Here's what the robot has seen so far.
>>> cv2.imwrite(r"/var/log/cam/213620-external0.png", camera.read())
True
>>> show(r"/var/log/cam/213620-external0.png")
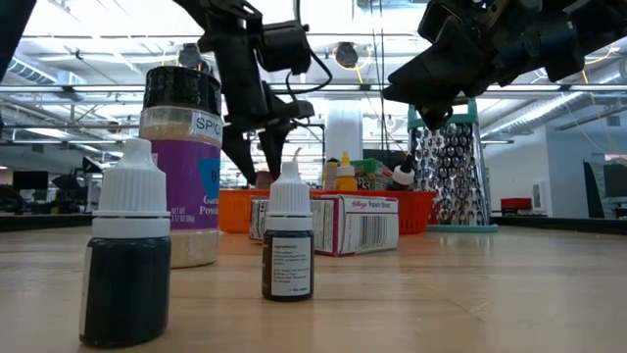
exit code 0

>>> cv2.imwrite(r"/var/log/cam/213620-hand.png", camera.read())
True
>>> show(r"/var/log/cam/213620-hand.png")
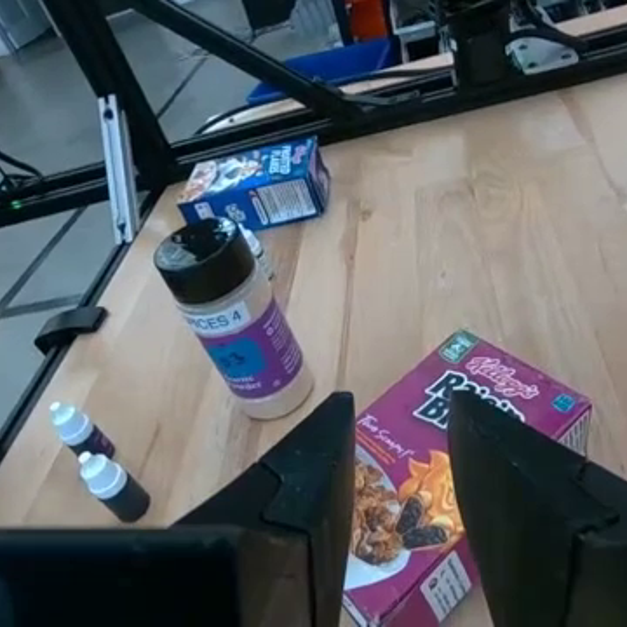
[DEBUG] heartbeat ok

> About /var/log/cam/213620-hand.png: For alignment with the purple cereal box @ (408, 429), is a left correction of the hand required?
No.
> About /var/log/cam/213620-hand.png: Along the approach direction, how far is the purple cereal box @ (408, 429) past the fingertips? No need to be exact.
~11 cm.
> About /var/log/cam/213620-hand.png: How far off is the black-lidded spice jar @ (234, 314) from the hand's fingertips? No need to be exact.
~18 cm.
